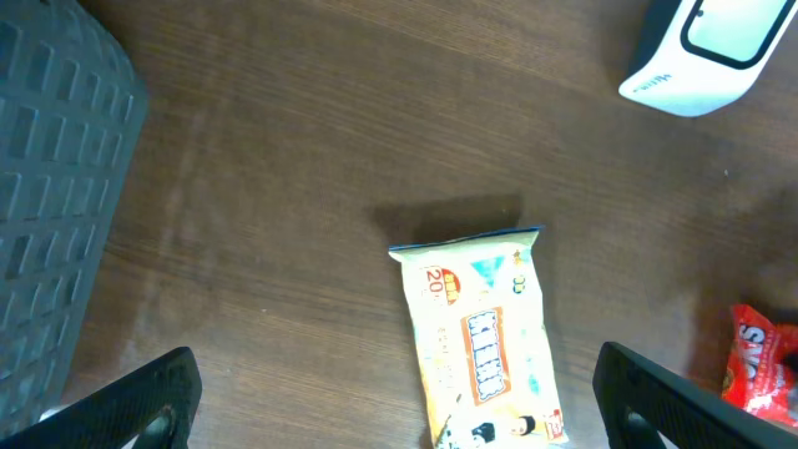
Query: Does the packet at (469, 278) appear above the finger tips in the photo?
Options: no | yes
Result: yes
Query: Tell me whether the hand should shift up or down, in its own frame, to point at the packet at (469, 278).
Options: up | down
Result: down
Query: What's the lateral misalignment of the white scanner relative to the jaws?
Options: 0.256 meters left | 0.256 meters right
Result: 0.256 meters right
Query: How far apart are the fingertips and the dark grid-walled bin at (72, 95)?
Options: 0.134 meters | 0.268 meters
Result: 0.268 meters
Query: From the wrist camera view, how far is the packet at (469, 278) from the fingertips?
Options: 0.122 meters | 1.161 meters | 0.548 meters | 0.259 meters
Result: 0.259 meters
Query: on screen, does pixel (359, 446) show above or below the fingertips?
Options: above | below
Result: below
